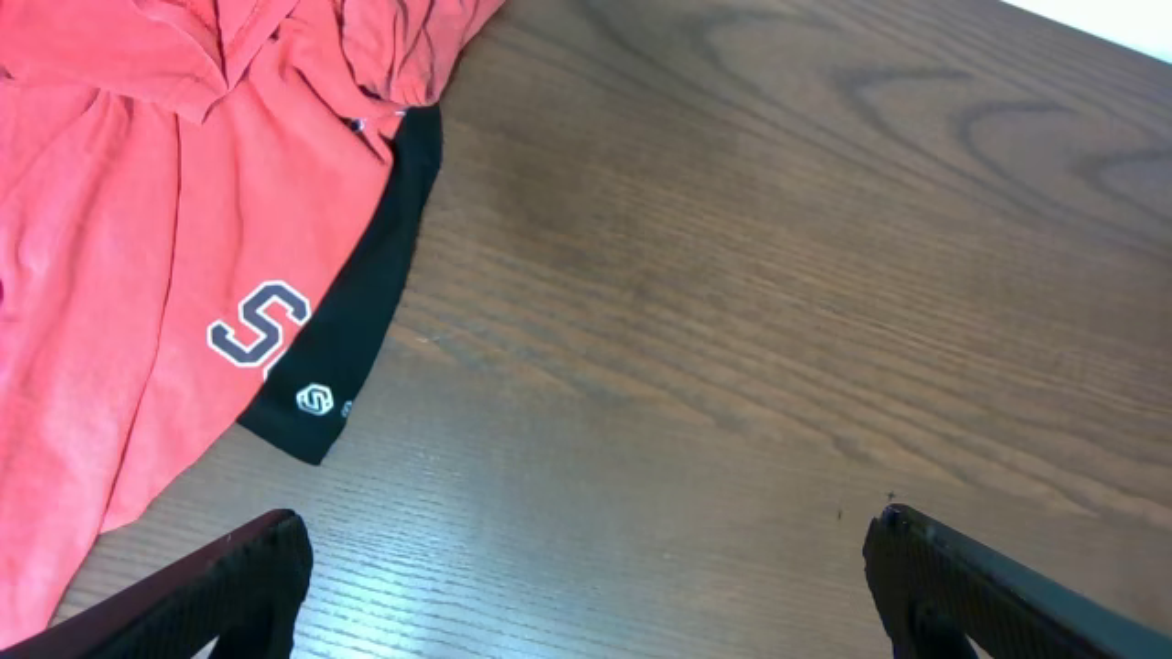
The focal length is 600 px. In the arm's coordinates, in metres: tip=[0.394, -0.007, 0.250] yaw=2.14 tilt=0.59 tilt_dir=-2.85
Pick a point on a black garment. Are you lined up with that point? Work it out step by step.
Black garment: at (299, 409)
Where the gripper would land: (506, 433)
Gap right in the image ~ -0.114 m
Gap up in the image ~ 0.013 m
Image right, in the arm's axes = (cos(yaw), sin(yaw)) = (cos(2.14), sin(2.14)) = (-0.539, 0.842)
Image up, in the arm's axes = (-sin(yaw), cos(yaw)) = (-0.842, -0.539)
Move = gap right * image right + gap up * image up = -0.114 * (-0.539, 0.842) + 0.013 * (-0.842, -0.539) = (0.051, -0.103) m
Target = tip + move = (0.394, -0.007) + (0.051, -0.103) = (0.445, -0.110) m
Distance to move = sqrt(0.051**2 + (-0.103)**2) = 0.115 m
Lined up (within 0.02 m)? 0.115 >= 0.02, so no
